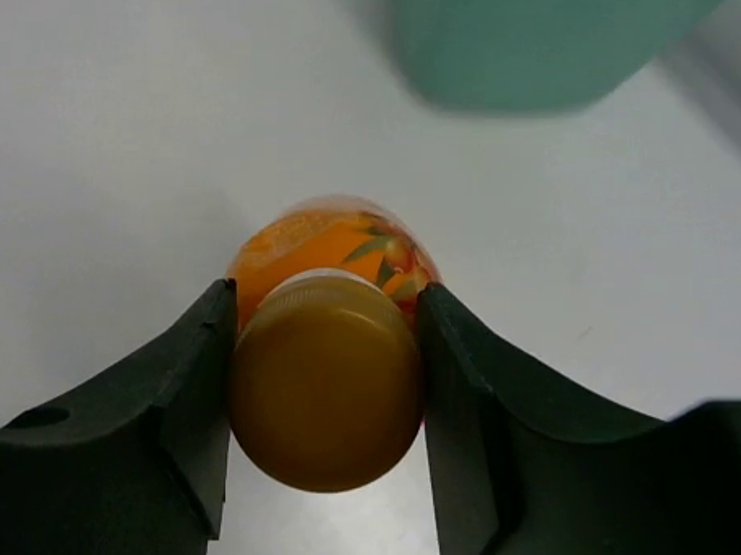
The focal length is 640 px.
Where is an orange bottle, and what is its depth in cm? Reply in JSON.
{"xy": [331, 278], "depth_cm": 12.5}
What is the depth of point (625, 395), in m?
0.439
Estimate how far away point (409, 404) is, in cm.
11.7
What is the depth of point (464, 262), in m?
0.454
